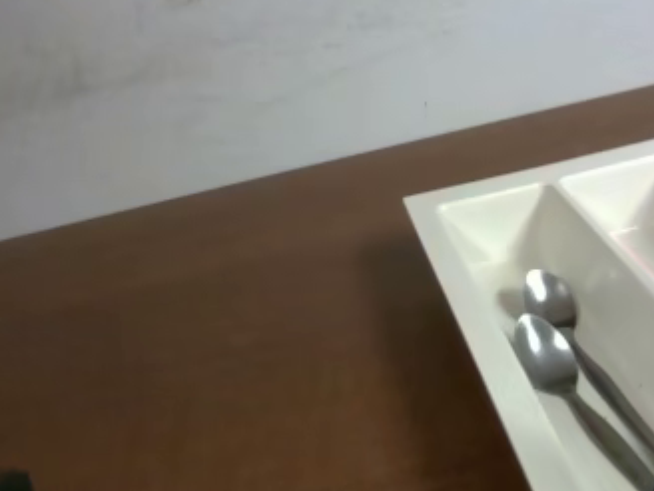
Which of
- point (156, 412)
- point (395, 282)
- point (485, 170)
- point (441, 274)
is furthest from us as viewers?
point (485, 170)

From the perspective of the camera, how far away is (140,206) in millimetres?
634

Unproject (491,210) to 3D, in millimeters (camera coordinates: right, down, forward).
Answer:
(104, -22, 407)

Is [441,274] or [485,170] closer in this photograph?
[441,274]

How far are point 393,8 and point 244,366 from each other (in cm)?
35.0

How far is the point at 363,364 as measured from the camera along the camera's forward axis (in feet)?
1.22

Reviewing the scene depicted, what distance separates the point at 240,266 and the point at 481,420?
0.24 m

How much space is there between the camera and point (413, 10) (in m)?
0.57

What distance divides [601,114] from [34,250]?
0.53m

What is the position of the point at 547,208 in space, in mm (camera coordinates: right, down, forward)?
(139, -23, 403)

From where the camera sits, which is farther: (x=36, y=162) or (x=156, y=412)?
(x=36, y=162)

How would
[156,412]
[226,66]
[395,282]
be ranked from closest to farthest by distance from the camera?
[156,412], [395,282], [226,66]

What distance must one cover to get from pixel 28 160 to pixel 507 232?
0.44 metres

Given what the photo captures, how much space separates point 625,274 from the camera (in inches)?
12.72

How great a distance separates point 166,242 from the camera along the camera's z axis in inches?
21.90

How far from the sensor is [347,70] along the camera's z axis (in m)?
0.59

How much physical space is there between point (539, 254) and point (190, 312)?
0.24 m

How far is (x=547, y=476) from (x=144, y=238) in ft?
1.41

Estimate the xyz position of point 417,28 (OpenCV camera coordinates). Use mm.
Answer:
(81, -192, 581)

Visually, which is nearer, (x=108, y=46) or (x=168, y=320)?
(x=168, y=320)

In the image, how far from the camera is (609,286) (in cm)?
33.7

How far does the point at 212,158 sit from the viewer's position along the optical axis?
2.031 feet

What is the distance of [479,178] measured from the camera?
535mm
